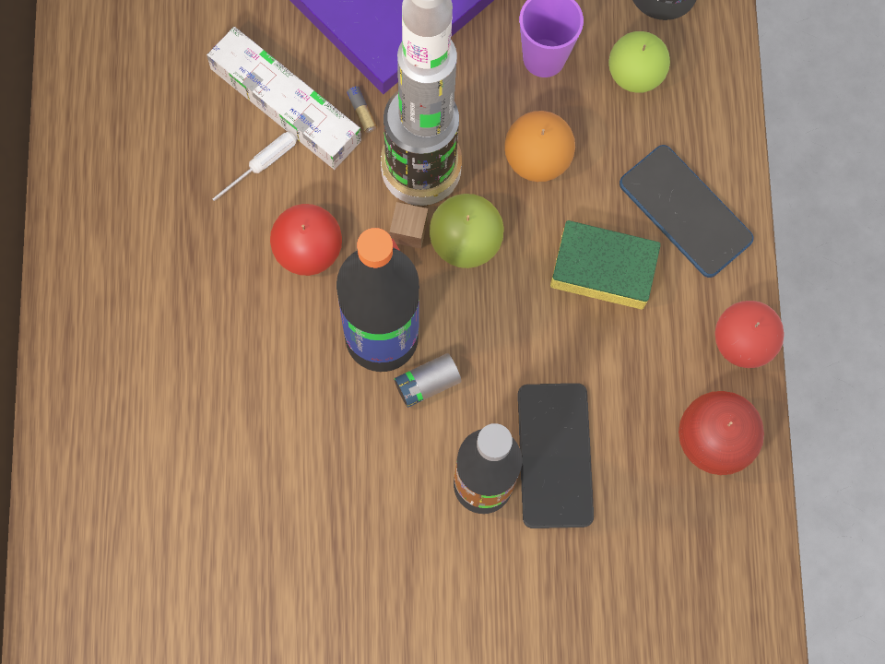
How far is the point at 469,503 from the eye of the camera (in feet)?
4.93

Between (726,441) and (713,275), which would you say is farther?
(713,275)

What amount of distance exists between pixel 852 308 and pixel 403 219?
92.4 cm

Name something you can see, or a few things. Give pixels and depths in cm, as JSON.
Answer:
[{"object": "can", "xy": [426, 97], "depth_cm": 139.8}, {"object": "screwdriver", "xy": [266, 157], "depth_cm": 162.4}]

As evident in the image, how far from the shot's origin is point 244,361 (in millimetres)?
1582

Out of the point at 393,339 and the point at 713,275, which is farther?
the point at 713,275

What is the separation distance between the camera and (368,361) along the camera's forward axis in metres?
1.55

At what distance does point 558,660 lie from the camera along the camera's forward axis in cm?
151.0

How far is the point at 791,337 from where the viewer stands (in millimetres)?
2239

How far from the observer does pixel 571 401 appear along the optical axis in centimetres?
156.9

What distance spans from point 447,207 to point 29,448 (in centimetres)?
48.7

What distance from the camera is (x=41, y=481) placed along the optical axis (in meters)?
1.55

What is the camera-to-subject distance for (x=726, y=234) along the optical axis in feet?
5.31

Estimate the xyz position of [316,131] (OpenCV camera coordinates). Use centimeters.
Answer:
(-13.1, -20.9, 160.8)

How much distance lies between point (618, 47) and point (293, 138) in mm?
357

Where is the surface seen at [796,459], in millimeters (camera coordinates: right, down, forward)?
(503, 182, 2192)

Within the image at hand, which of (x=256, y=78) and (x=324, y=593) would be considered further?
(x=256, y=78)

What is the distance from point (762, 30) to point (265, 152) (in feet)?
3.42
